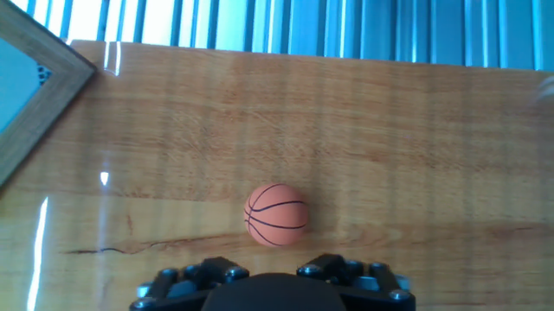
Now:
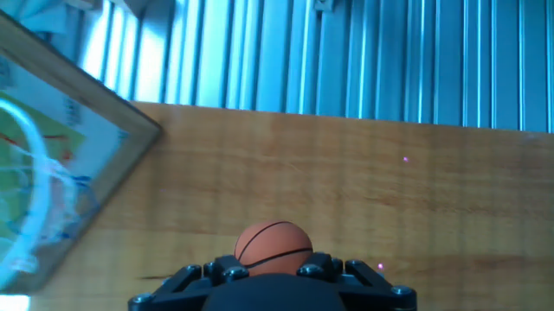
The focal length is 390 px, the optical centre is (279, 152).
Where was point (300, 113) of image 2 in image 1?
[269, 52]
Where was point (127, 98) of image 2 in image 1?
[59, 33]
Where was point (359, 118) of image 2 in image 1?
[340, 57]
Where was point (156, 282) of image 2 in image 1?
[86, 257]
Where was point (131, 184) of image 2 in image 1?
[58, 138]
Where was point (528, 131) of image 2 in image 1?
[547, 71]
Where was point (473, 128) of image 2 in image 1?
[478, 67]
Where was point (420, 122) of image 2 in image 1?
[414, 60]
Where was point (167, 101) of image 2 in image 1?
[105, 39]
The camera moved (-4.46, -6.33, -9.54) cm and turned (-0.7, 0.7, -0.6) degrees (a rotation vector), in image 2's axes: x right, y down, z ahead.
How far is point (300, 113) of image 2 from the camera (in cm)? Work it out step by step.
Match in image 1: (269, 52)
Lens distortion: small
With the camera's turn undone = (269, 52) rotated by (0.7, -0.7, 0.6) degrees = (265, 47)
Parallax in y = 47 − 113 = -66 px
Pixels from centre = 47 − 152 = -105 px
Depth = (focal length × move down − pixels from centre × move ahead) / parallax = (390 × (-6.33) − (-105) × (-9.54)) / (-66) = (-2468.7 − 1001.7) / (-66) = -3470.4 / (-66) = 52.6 cm
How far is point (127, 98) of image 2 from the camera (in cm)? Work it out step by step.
Match in image 1: (59, 33)
Lens distortion: small
With the camera's turn undone = (59, 33) rotated by (0.7, -0.7, 0.6) degrees = (53, 25)
Parallax in x = 53 − 127 = -74 px
Pixels from centre = 53 − 279 = -226 px
Depth = (focal length × move right − pixels from centre × move ahead) / parallax = (390 × (-4.46) − (-226) × (-9.54)) / (-74) = (-1739.4 − 2156.04) / (-74) = -3895.44 / (-74) = 52.6 cm
